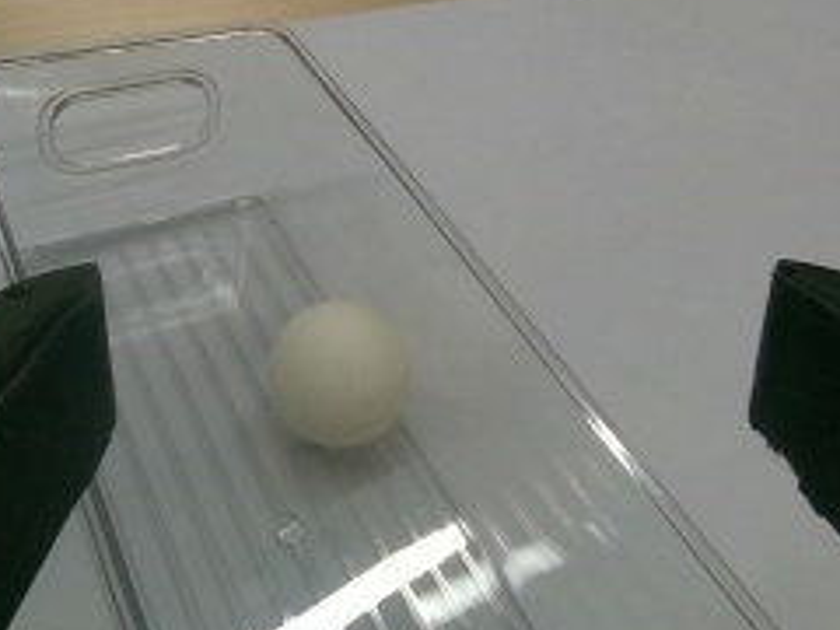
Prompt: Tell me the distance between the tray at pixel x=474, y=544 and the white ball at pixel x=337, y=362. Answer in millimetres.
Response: 66 mm

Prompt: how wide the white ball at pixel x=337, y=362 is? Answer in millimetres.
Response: 37 mm

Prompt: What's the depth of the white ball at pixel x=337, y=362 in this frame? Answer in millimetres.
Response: 198 mm

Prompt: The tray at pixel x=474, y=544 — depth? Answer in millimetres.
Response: 211 mm

